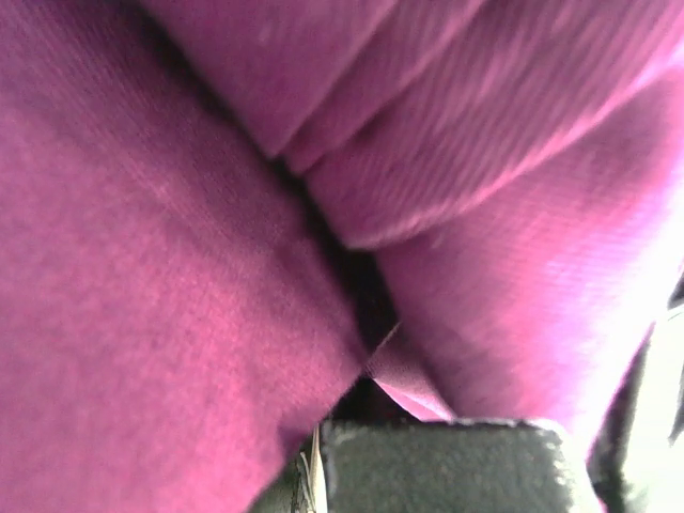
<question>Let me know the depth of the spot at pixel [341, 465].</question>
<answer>~3.2 cm</answer>
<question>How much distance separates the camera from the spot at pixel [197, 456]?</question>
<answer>~3.1 cm</answer>
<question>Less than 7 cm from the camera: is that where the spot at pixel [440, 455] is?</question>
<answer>yes</answer>
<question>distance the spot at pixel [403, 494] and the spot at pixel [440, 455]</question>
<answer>~0.4 cm</answer>
